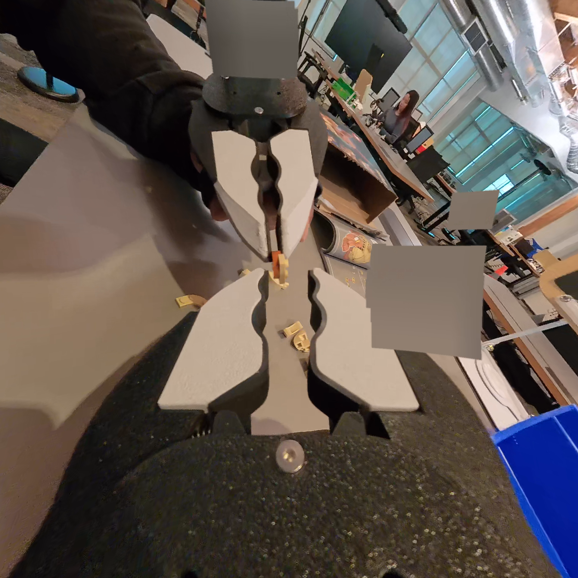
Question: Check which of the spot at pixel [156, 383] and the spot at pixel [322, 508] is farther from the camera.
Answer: the spot at pixel [156, 383]

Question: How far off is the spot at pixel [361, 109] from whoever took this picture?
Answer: approx. 320.2 cm

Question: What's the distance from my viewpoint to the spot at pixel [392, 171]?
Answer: approx. 222.0 cm

